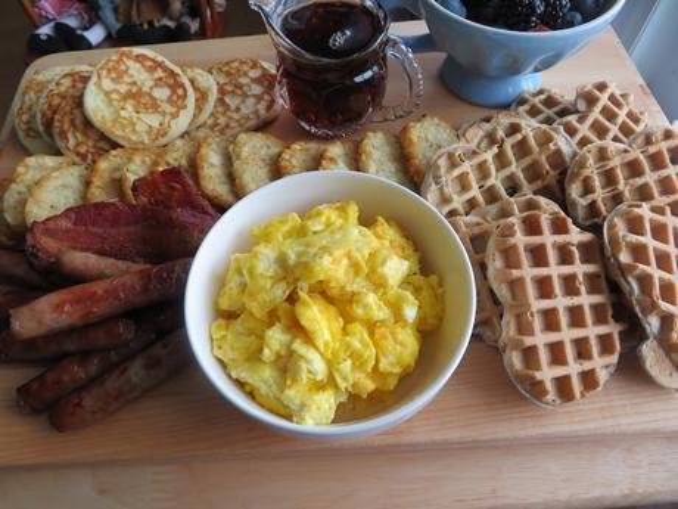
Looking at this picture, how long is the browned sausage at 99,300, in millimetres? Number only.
100
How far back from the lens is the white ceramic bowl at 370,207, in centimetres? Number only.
50.8
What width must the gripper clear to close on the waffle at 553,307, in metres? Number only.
0.061
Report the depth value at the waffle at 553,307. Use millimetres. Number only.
500
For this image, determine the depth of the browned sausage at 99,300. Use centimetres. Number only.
48.5
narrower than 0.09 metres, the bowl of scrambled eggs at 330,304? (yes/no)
No
